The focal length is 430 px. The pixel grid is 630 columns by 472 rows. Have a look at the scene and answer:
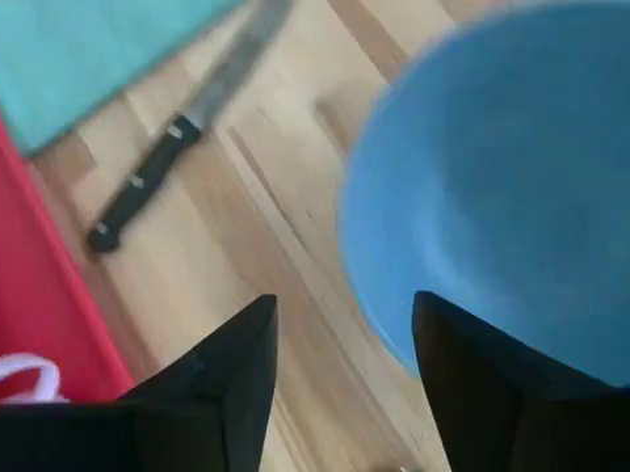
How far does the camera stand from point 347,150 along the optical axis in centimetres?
23.6

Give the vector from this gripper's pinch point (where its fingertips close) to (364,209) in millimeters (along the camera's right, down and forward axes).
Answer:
(12, -30, 65)

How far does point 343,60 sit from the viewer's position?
237 millimetres

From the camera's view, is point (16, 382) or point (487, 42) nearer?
point (487, 42)

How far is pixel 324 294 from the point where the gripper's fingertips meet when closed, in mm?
131

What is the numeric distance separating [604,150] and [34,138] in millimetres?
334

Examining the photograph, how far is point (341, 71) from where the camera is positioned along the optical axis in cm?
23.7

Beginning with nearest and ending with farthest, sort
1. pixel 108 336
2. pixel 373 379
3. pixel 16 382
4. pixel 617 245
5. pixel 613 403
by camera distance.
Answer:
pixel 613 403 → pixel 617 245 → pixel 373 379 → pixel 108 336 → pixel 16 382

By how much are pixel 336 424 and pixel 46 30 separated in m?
0.317

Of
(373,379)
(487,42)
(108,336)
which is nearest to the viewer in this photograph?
(487,42)

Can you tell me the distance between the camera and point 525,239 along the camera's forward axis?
8.25 inches

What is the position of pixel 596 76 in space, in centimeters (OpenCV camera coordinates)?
(10.8, -6.1, 16.6)

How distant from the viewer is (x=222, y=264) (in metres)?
0.256

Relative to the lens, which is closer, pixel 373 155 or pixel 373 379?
pixel 373 155

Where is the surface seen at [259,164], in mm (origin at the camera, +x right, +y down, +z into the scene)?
(-33, -42, 250)

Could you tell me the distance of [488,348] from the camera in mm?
73

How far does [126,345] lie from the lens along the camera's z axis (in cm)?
27.3

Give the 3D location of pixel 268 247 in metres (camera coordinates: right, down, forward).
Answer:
(-0.027, 0.007, 0.248)

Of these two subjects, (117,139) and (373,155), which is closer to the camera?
(373,155)

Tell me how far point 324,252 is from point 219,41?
143 mm

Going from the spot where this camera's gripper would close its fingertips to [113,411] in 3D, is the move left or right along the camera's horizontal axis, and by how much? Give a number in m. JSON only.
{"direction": "left", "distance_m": 0.024}

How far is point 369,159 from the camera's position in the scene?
0.168 metres

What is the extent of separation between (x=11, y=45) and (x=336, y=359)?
0.307m

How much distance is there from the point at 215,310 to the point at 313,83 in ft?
0.476

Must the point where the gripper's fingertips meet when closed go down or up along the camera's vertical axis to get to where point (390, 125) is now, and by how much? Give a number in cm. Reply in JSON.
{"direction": "up", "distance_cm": 6.3}

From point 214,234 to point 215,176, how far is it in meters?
0.035

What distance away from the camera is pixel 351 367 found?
0.236 meters
